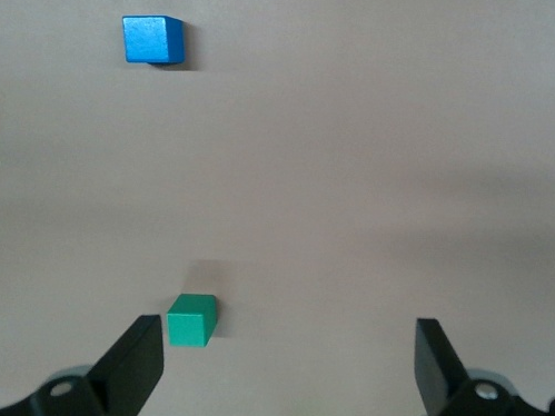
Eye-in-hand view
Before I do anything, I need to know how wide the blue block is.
2.7 in
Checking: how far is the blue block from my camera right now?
18.6 in
